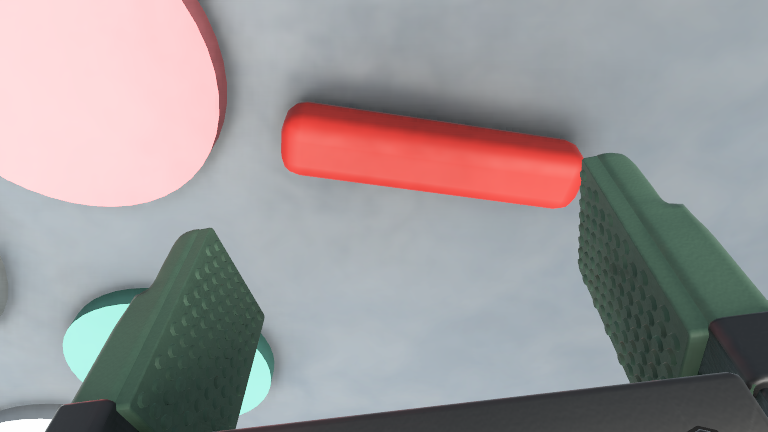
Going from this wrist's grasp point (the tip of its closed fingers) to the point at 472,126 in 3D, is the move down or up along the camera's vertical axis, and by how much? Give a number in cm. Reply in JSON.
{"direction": "up", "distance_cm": 4.4}

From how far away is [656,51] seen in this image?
175mm

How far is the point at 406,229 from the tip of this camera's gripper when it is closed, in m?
0.098

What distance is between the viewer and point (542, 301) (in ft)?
0.852

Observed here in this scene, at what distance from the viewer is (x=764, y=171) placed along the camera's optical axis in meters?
0.206

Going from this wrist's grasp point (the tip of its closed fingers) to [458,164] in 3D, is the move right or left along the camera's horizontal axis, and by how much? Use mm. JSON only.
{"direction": "right", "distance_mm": 23}

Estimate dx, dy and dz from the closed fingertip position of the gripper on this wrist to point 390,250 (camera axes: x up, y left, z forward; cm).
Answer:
(-0.9, 0.2, 10.6)

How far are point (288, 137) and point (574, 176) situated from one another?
0.358 feet

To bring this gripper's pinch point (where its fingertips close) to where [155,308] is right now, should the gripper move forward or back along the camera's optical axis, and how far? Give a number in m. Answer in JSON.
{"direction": "back", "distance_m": 0.027}

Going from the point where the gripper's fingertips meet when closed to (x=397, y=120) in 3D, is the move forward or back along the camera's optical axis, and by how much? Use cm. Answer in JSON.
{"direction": "forward", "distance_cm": 5.0}

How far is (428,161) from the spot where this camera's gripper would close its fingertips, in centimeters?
5.6

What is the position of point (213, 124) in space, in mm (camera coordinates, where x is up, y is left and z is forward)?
(35, 66, 183)

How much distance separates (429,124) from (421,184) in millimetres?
23

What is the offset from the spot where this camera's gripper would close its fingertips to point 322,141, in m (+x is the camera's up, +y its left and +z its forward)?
(0.036, 0.027, 0.042)

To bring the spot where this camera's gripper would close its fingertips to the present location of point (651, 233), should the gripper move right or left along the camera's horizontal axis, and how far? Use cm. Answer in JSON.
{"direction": "right", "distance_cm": 4.5}

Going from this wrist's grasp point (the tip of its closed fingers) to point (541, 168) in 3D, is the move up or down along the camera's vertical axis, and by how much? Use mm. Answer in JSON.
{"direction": "up", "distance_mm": 27}

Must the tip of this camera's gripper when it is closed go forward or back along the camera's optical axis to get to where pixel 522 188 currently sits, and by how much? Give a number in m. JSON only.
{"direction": "forward", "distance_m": 0.053}

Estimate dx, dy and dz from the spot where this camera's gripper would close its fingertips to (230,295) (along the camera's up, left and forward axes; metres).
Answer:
(-0.013, 0.046, -0.003)

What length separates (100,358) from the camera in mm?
96

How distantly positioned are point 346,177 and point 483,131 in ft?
0.185
